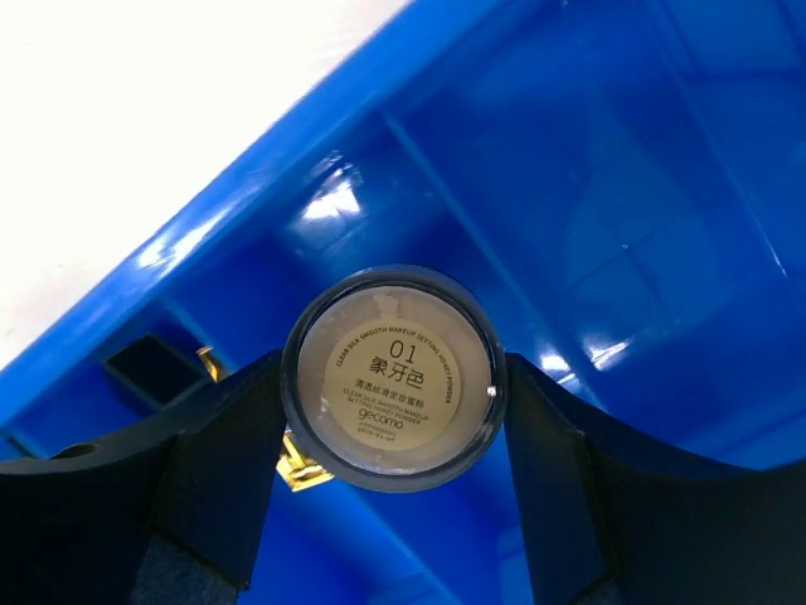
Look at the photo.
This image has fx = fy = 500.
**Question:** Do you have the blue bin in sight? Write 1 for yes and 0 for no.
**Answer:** 1

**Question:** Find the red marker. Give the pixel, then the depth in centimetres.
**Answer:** Not in frame

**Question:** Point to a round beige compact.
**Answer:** <393, 376>

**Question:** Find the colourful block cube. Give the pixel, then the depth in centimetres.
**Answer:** Not in frame

